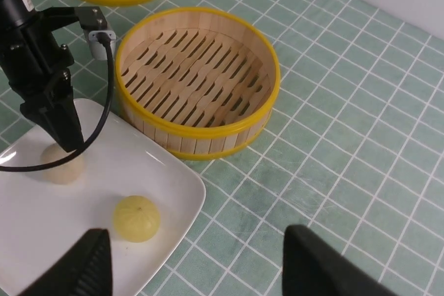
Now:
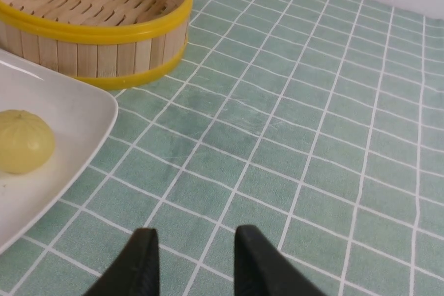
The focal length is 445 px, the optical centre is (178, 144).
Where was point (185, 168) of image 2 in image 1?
[248, 244]
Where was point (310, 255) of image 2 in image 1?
out of view
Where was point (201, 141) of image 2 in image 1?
[264, 219]
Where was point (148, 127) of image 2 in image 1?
[226, 202]
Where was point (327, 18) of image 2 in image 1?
[411, 80]
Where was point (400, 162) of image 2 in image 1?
[423, 258]
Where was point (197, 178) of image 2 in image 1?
[255, 254]
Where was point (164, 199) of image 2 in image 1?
[229, 270]
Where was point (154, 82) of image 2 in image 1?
[237, 154]
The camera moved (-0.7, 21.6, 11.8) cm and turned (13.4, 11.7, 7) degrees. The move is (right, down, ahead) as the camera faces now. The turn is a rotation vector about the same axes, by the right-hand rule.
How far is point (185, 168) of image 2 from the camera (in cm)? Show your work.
Match in image 1: (248, 244)
Lens distortion: small
With the camera's turn undone = (248, 244) rotated by (-13.4, -11.7, -7) degrees = (177, 355)
Shift in y = 355 - 168 = 187 px
Pixels from centre = 355 - 144 = 211 px
Depth = (focal length * move down - pixels from centre * move ahead) / shift = (445 * 21.6 - 211 * 11.8) / 187 = (9612 - 2489.8) / 187 = 7122.2 / 187 = 38.1 cm
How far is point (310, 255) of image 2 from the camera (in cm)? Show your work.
Match in image 1: out of view, so can't triangulate
Estimated depth ≈ 33.4 cm
